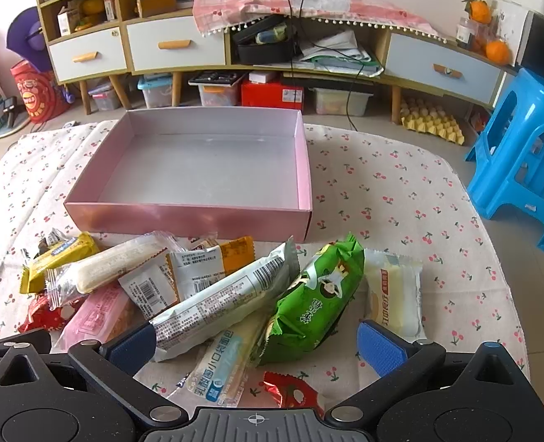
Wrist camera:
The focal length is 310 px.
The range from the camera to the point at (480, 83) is 882 millimetres.
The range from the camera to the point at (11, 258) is 270 millimetres.
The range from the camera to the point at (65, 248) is 249 millimetres.
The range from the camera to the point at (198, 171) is 372 millimetres.
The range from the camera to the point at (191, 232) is 297 millimetres.
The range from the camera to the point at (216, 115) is 412 millimetres.
